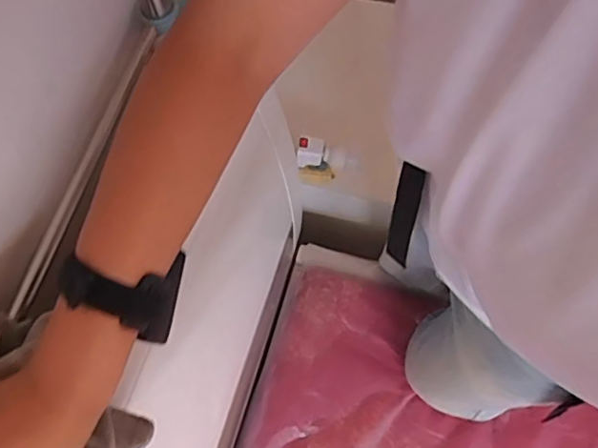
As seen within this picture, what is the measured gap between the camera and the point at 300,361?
0.93 meters

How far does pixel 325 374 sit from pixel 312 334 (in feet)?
0.23

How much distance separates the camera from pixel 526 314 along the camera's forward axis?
0.30 metres

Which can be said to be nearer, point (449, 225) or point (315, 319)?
point (449, 225)

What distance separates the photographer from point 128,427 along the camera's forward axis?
41.7cm

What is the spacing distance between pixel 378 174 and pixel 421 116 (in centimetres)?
70.8

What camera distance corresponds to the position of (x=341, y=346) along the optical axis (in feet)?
3.10

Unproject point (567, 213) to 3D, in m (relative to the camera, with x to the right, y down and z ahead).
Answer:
(0.114, -0.004, 0.237)

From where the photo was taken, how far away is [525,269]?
0.28 m

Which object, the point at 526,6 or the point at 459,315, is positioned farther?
the point at 459,315

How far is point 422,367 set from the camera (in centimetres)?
83.1

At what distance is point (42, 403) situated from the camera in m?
0.32

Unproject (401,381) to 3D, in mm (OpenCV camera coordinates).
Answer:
(172, 267, 929)

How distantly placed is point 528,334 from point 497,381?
364 millimetres

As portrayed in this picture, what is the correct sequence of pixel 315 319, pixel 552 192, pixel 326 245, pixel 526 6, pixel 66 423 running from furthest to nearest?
pixel 326 245 → pixel 315 319 → pixel 66 423 → pixel 552 192 → pixel 526 6

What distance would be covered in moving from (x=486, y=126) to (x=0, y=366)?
32.7 cm

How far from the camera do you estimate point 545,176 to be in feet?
0.79

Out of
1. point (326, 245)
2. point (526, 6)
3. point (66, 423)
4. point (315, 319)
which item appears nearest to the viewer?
point (526, 6)

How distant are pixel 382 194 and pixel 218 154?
70.1cm

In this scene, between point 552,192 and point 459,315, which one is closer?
point 552,192

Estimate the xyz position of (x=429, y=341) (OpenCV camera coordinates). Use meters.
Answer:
(0.193, 0.174, 0.816)

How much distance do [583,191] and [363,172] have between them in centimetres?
77.9

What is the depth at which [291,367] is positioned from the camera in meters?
0.93
